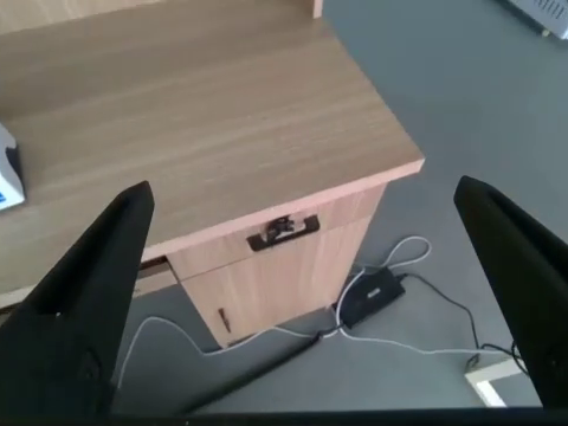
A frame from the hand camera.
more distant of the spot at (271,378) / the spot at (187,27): The spot at (271,378).
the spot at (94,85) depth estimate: 54.5 cm.
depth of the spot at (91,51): 57.6 cm.
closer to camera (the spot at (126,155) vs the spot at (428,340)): The spot at (126,155).
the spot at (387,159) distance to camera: 51.6 cm.
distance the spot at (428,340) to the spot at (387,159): 71.1 cm.
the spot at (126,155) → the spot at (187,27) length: 26.3 cm.
